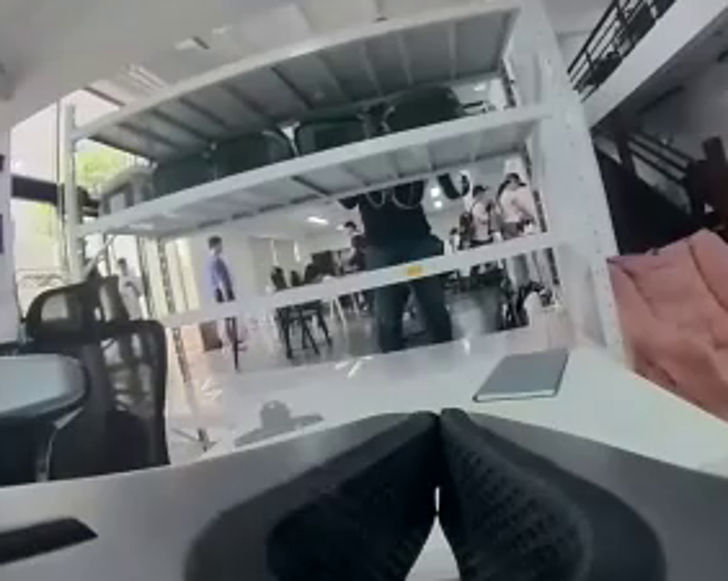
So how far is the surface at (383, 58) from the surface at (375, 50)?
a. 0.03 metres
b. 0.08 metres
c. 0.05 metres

b.

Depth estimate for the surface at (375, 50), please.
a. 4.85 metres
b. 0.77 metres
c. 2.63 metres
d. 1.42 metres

d.

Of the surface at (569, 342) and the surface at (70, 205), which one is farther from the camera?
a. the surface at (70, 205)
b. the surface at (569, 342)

a.

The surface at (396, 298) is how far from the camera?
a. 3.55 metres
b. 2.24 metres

b.

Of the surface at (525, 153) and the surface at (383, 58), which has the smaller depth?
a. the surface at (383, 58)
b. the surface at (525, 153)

a.

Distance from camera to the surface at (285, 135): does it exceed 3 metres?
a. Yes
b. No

b.

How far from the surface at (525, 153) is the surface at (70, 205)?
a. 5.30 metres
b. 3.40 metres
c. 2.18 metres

c.

